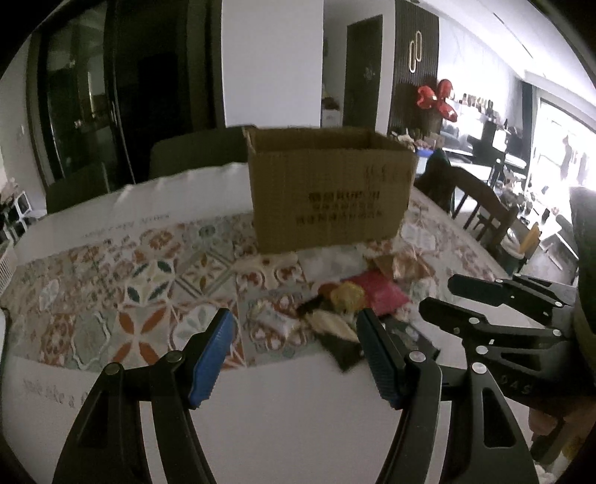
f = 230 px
In this photo, of the table at pixel (x=279, y=417) and the tiled-pattern cloth at pixel (x=149, y=294), the one closer to the camera is the table.
Seen from the camera, pixel (x=290, y=183) lies at a depth of 26 cm.
When pixel (x=278, y=96) and the open brown cardboard box at pixel (x=332, y=190) are compared by camera distance, the farther is pixel (x=278, y=96).
Pixel (x=213, y=166) sits deeper in the scene than pixel (x=335, y=291), by 36 cm.
Comparing pixel (x=371, y=286) with pixel (x=385, y=215), the object at greater depth is pixel (x=385, y=215).
The straight-line distance between the table at pixel (x=279, y=417) and the open brown cardboard box at pixel (x=332, y=190) is 26 cm.
By my estimate, pixel (x=438, y=110) is 182 cm from the camera.
